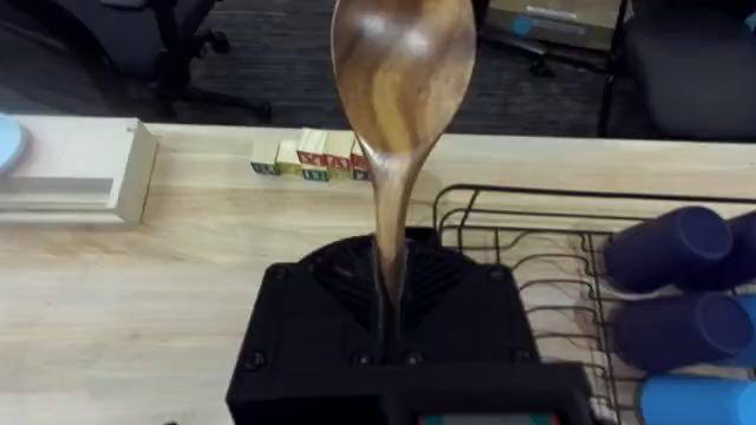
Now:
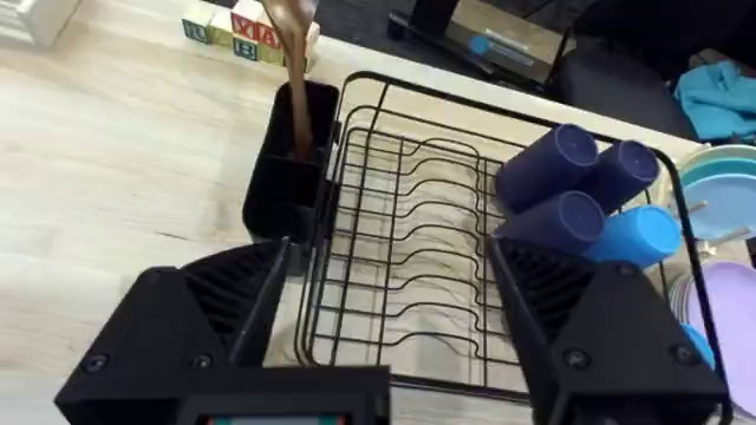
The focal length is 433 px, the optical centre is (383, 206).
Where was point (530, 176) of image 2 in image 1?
[649, 264]
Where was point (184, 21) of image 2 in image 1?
[253, 163]
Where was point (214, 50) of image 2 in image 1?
[284, 179]
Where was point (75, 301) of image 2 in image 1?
out of view
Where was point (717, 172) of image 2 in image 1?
out of view
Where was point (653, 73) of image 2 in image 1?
[735, 19]
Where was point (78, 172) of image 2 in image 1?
[194, 349]
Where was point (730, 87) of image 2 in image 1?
out of view
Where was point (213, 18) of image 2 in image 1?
[278, 153]
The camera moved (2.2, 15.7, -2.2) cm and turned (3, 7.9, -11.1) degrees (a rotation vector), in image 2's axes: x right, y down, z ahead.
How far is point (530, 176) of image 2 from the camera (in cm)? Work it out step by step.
Same point in image 1: (649, 264)
Lens distortion: small
With the camera's turn undone = (649, 264) rotated by (-3, -7.9, 11.1) degrees = (559, 324)
Parallax in y = 324 - 176 = 148 px
Pixels from centre = 324 - 206 = 118 px
Depth = (focal length * move down - pixels from centre * move ahead) / parallax = (433 * 15.7 - 118 * (-2.2)) / 148 = (6798.1 - (-259.6)) / 148 = 7057.7 / 148 = 47.7 cm
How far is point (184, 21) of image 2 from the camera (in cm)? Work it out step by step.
Same point in image 1: (253, 163)
Lens distortion: small
With the camera's turn undone = (253, 163) rotated by (-3, -7.9, 11.1) degrees = (195, 153)
Parallax in y = 153 - 21 = 132 px
Pixels from centre = 153 - 206 = -53 px
Depth = (focal length * move down - pixels from centre * move ahead) / parallax = (433 * 15.7 - (-53) * (-2.2)) / 132 = (6798.1 - 116.6) / 132 = 6681.5 / 132 = 50.6 cm
